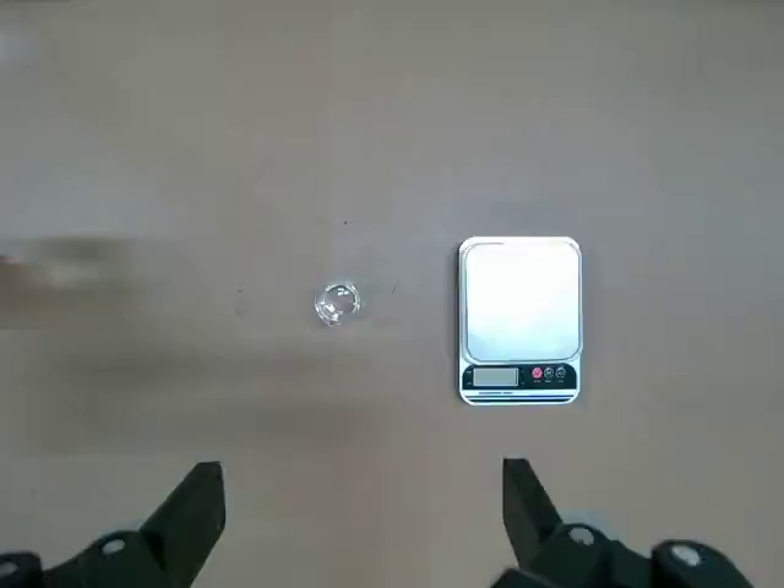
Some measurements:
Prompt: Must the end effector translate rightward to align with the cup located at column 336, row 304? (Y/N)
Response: N

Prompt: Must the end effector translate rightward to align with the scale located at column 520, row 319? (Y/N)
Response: Y

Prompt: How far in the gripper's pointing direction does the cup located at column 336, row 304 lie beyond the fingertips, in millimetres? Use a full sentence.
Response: Ignoring sideways offset, the cup located at column 336, row 304 is ahead of the fingertips along the approach axis by 434 mm.

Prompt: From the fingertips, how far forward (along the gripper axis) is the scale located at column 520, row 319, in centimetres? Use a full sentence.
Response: To be level with the scale located at column 520, row 319, the gripper must still advance 41 cm.

